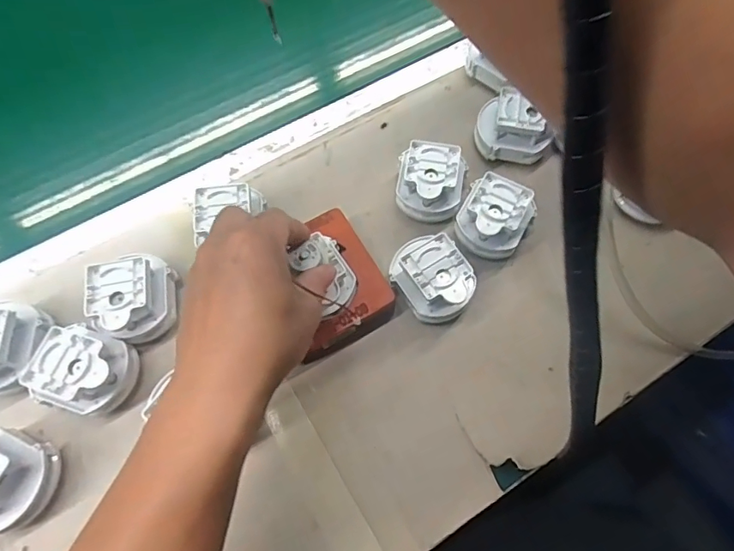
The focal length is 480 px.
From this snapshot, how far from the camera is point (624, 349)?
1.282 feet

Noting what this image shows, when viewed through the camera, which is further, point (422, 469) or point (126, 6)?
point (126, 6)

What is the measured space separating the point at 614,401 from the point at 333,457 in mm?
224

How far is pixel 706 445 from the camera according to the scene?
787mm

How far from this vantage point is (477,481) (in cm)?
35.4

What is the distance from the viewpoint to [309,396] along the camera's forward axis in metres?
0.39

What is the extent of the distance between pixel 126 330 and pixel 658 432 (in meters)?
0.87

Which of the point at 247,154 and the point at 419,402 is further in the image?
the point at 247,154

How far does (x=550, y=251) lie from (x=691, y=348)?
0.14 metres

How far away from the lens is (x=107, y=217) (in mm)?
477

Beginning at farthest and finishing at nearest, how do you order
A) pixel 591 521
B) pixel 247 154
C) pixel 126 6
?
pixel 126 6 → pixel 247 154 → pixel 591 521

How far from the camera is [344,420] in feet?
1.24

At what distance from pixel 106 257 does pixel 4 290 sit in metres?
0.08

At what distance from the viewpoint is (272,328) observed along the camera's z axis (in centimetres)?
26.0

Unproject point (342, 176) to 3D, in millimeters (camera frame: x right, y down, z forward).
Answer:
(-22, -94, 459)

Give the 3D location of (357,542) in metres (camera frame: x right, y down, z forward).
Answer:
(-0.007, 0.192, 0.348)

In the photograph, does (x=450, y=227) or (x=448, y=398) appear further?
(x=450, y=227)

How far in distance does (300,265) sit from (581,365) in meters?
0.19

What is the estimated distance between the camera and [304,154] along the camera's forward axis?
0.47m

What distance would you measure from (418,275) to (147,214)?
272mm

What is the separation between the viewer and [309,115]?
0.49 m

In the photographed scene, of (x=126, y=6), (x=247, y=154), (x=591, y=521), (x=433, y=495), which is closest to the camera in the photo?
(x=433, y=495)

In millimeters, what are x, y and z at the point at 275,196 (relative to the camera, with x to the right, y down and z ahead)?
(-83, -73, 449)
